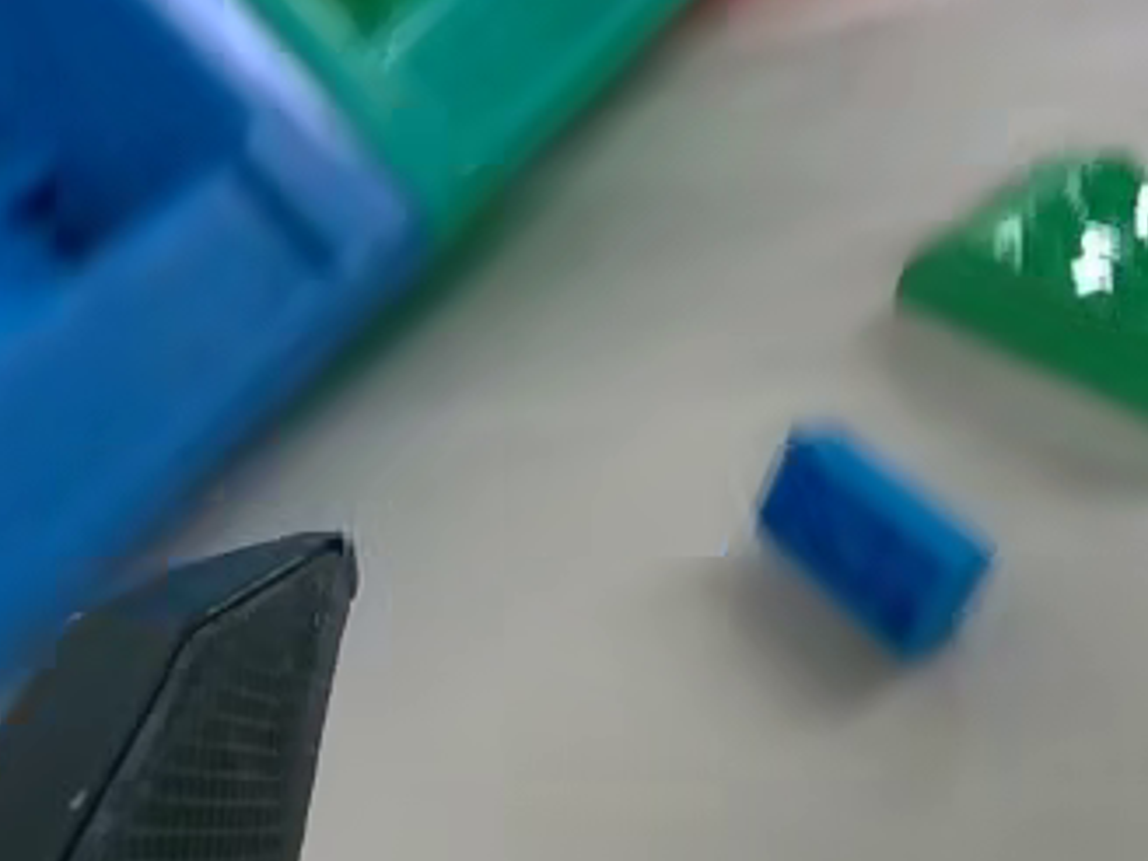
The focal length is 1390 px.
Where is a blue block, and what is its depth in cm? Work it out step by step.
Pixel: (873, 537)
Endpoints: (775, 463), (964, 618)
Apparent size = √((964 − 775)² + (618 − 463)²) = 244 px
Real size ≈ 3.2 cm
Distance = focal length × real size / apparent size = 1390 × 3.2 / 244 = 18.2 cm
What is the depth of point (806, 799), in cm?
16.2
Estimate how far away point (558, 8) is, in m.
0.230
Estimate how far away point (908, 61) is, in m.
0.278
